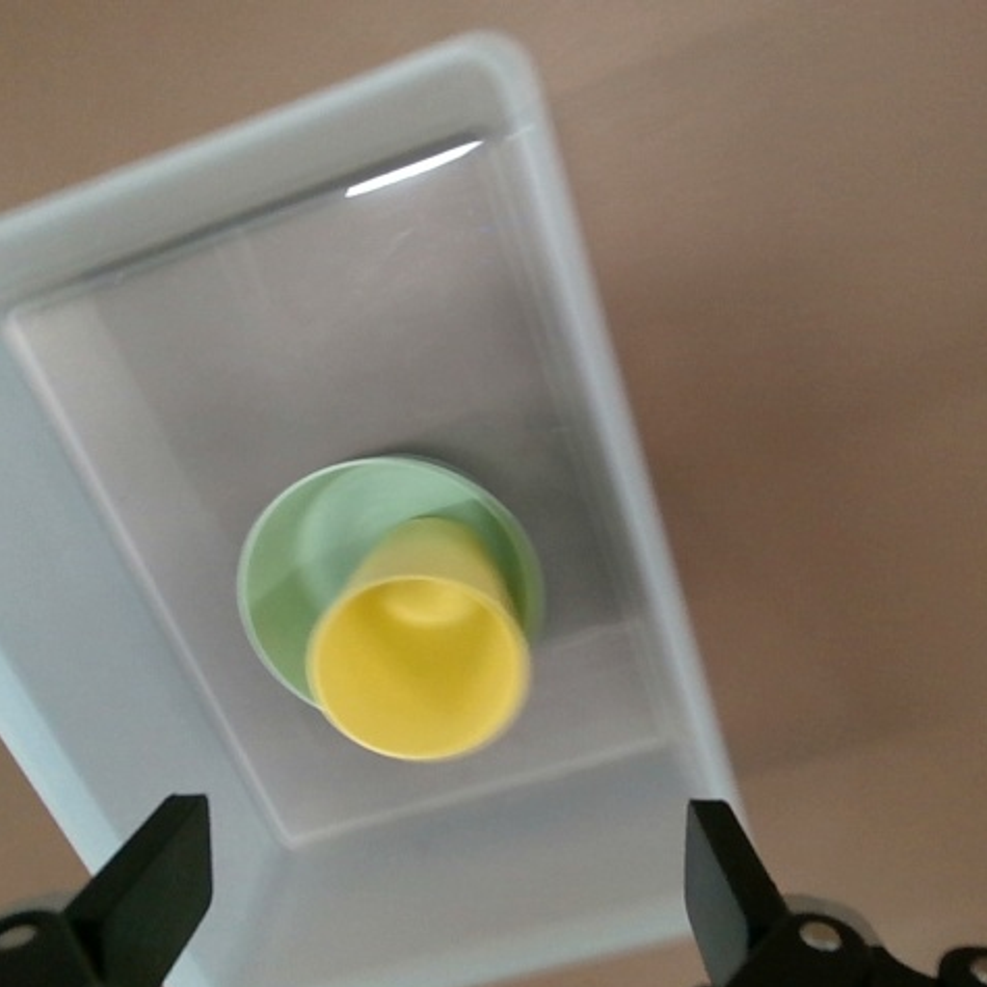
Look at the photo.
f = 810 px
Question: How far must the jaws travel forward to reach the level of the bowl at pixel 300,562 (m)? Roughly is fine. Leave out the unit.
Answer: 0.20

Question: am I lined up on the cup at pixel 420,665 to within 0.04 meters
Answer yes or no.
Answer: yes

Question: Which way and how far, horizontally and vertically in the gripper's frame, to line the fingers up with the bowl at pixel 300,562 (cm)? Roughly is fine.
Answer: left by 8 / up by 2

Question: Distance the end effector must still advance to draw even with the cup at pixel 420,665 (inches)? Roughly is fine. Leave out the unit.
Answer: 6

